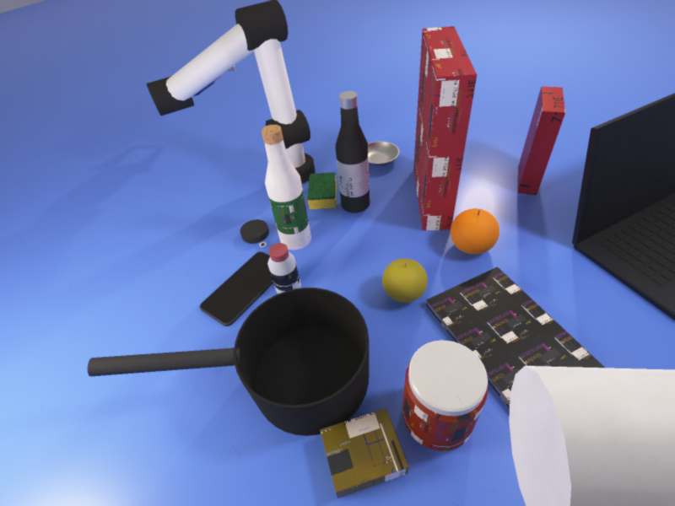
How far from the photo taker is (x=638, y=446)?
0.596ft

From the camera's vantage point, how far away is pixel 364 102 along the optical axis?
113.1 centimetres

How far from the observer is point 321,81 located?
1257 millimetres

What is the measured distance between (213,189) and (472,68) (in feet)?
1.96

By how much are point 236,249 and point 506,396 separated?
1.700ft

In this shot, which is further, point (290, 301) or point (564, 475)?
point (290, 301)

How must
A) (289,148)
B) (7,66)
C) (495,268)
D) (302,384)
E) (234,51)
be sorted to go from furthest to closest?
(7,66) → (289,148) → (234,51) → (495,268) → (302,384)

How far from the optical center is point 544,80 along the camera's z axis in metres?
1.13

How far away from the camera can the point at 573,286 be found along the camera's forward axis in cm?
62.8

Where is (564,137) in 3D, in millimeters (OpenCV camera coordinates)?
(531, -269, 919)

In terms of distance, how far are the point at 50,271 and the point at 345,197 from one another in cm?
58.8

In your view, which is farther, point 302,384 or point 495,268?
point 495,268

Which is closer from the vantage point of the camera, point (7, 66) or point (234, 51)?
point (234, 51)

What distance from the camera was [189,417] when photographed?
21.06 inches

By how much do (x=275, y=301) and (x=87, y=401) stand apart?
30.9cm

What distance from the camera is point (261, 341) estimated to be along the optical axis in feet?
1.87

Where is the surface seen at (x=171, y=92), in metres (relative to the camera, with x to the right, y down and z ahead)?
(-0.337, -0.327, 0.799)

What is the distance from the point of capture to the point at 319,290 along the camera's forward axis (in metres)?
0.55

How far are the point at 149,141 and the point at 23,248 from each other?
0.42m

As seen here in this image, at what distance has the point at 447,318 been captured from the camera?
59.2 centimetres

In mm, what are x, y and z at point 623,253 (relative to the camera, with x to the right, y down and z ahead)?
(473, 1, 649)

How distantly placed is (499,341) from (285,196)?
1.298ft

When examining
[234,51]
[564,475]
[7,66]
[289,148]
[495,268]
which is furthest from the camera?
[7,66]
